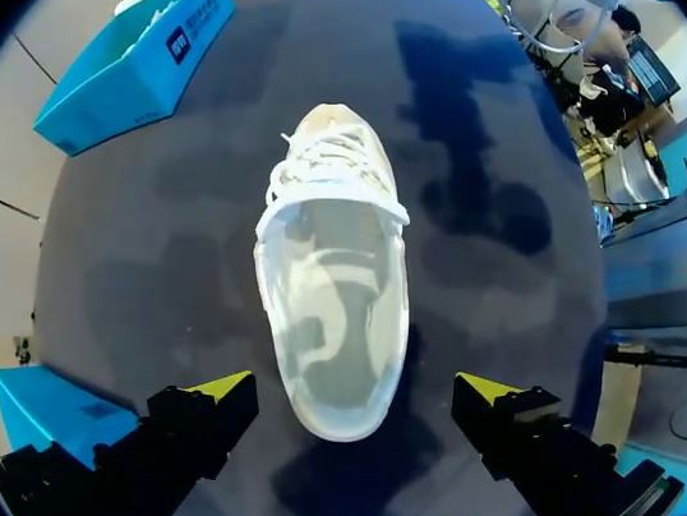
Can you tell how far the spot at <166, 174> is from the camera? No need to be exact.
About 28 cm from the camera.
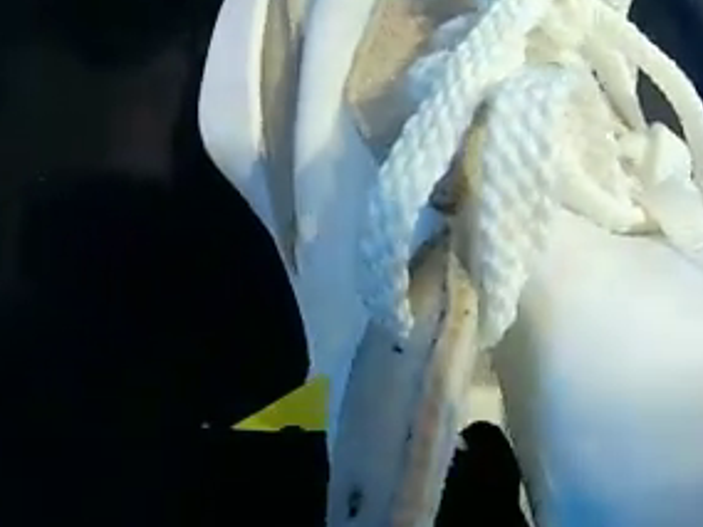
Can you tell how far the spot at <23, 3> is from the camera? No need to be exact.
About 18 cm from the camera.
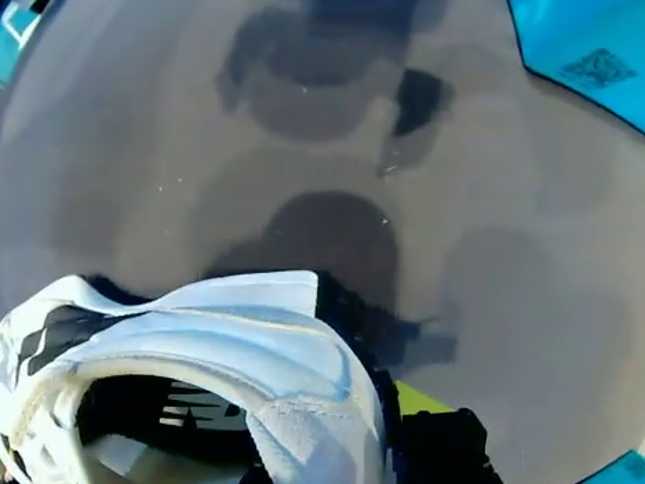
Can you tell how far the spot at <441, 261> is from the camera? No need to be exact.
About 15 cm from the camera.
